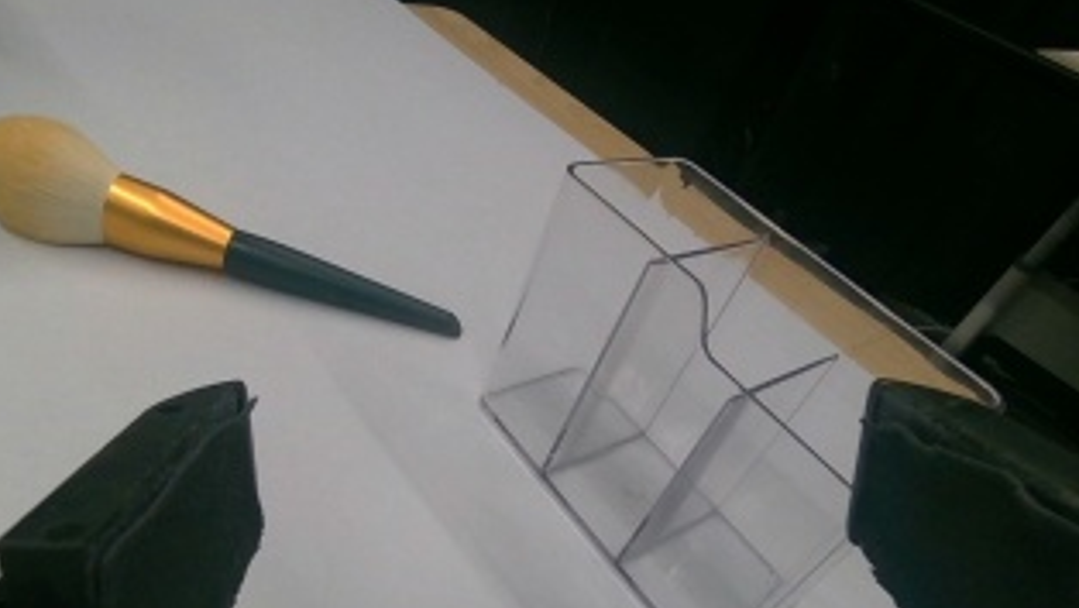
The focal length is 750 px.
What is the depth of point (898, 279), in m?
1.937
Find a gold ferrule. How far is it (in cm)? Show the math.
Pixel: (156, 224)
Endpoints: (156, 256), (175, 198)
Size in pixels = sqrt((175 - 156)^2 + (256 - 198)^2) = 61 px
Actual size ≈ 2.4 cm
Depth = focal length * actual size / size in pixels = 750 * 2.4 / 61 = 29.5 cm
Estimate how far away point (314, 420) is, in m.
0.263
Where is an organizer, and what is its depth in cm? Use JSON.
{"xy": [699, 352], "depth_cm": 19.9}
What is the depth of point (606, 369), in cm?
23.1
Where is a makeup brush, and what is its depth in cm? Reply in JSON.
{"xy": [60, 194], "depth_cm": 27.1}
